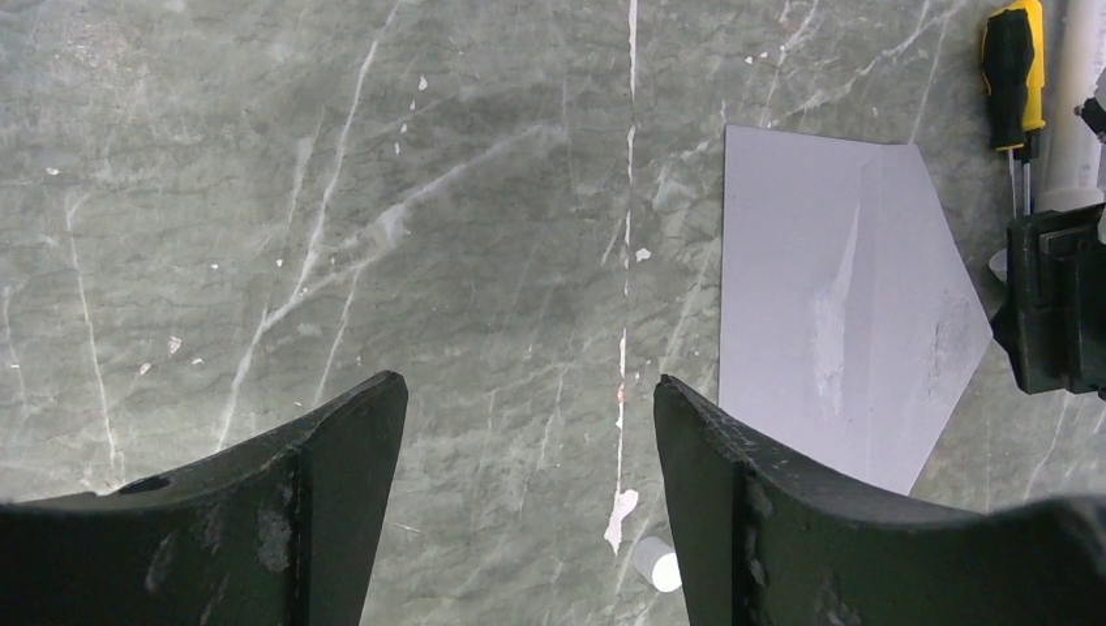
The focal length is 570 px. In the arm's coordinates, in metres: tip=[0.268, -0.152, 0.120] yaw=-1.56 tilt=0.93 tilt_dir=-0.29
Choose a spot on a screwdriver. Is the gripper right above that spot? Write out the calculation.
Screwdriver: pixel (1007, 33)
Going straight down, the gripper lands at: (446, 352)
Gap right in the picture ≈ 0.334 m
Gap up in the picture ≈ 0.192 m
Picture right, in the arm's axes = (cos(yaw), sin(yaw)) = (cos(-1.56), sin(-1.56)) = (0.011, -1.000)
Picture up, in the arm's axes = (-sin(yaw), cos(yaw)) = (1.000, 0.011)
Move = gap right * picture right + gap up * picture up = 0.334 * (0.011, -1.000) + 0.192 * (1.000, 0.011) = (0.196, -0.332) m
New position = tip + move = (0.268, -0.152) + (0.196, -0.332) = (0.464, -0.484) m
Length of the move = sqrt(0.196^2 + (-0.332)^2) = 0.386 m
Lined up (within 0.02 m)? 0.386 >= 0.02, so no
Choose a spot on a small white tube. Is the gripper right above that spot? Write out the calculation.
Small white tube: pixel (1072, 192)
Going straight down, the gripper lands at: (446, 352)
Gap right in the picture ≈ 0.398 m
Gap up in the picture ≈ 0.101 m
Picture right, in the arm's axes = (cos(yaw), sin(yaw)) = (cos(-1.56), sin(-1.56)) = (0.011, -1.000)
Picture up, in the arm's axes = (-sin(yaw), cos(yaw)) = (1.000, 0.011)
Move = gap right * picture right + gap up * picture up = 0.398 * (0.011, -1.000) + 0.101 * (1.000, 0.011) = (0.105, -0.397) m
New position = tip + move = (0.268, -0.152) + (0.105, -0.397) = (0.373, -0.549) m
Length of the move = sqrt(0.105^2 + (-0.397)^2) = 0.411 m
Lined up (within 0.02 m)? 0.411 >= 0.02, so no
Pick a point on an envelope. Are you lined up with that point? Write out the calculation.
Envelope: pixel (858, 331)
Going straight down, the gripper lands at: (446, 352)
Gap right in the picture ≈ 0.244 m
Gap up in the picture ≈ 0.008 m
Picture right, in the arm's axes = (cos(yaw), sin(yaw)) = (cos(-1.56), sin(-1.56)) = (0.011, -1.000)
Picture up, in the arm's axes = (-sin(yaw), cos(yaw)) = (1.000, 0.011)
Move = gap right * picture right + gap up * picture up = 0.244 * (0.011, -1.000) + 0.008 * (1.000, 0.011) = (0.011, -0.244) m
New position = tip + move = (0.268, -0.152) + (0.011, -0.244) = (0.279, -0.396) m
Length of the move = sqrt(0.011^2 + (-0.244)^2) = 0.244 m
Lined up (within 0.02 m)? 0.244 >= 0.02, so no
